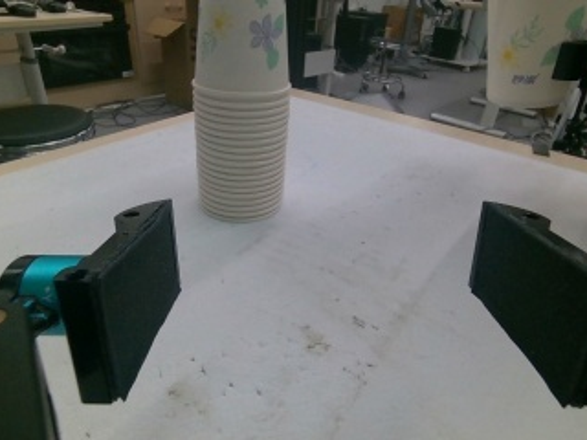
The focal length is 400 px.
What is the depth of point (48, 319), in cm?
7.2
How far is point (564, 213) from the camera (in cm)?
37.0
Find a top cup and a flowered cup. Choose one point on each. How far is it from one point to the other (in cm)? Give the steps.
Top cup: at (243, 24), depth ≈ 24.9 cm
Flowered cup: at (531, 24), depth ≈ 25.2 cm
Gap across the image ≈ 18.3 cm
Depth gap = 25.2 − 24.9 = 0.3 cm
Straight-line distance = √(gap across the image² + depth gap²) = √(18.3² + 0.3²) = 18.3 cm
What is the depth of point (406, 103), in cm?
300.2
